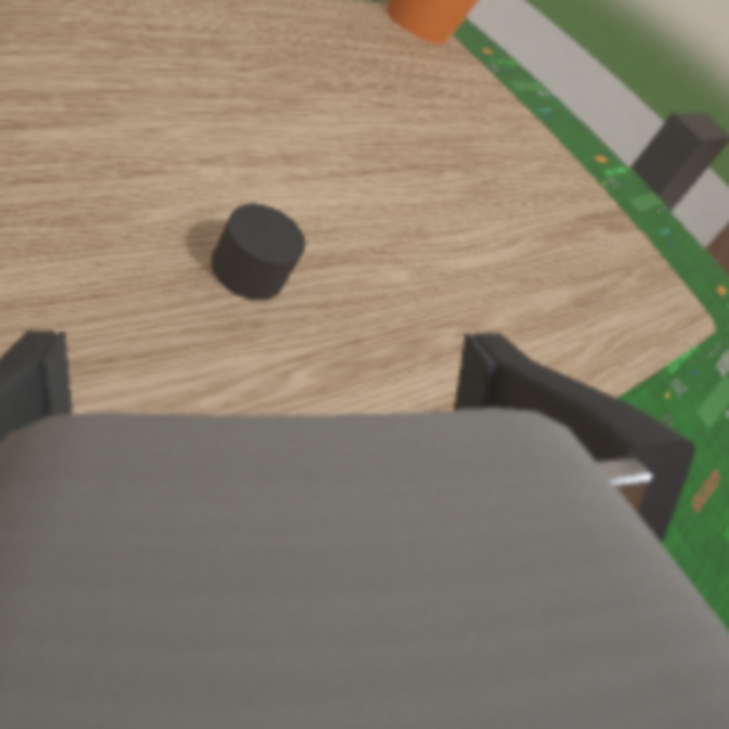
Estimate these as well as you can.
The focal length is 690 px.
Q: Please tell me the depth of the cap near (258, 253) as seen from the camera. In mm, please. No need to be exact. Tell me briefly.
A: 250 millimeters from the camera.
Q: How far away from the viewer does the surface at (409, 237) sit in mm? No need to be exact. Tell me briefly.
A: Depth: 342 millimeters.
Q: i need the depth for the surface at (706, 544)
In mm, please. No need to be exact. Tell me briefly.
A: The depth is 314 millimeters.
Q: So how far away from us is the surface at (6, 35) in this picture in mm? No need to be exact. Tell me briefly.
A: 291 millimeters.
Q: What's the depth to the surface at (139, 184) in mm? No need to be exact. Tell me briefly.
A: About 275 millimeters.
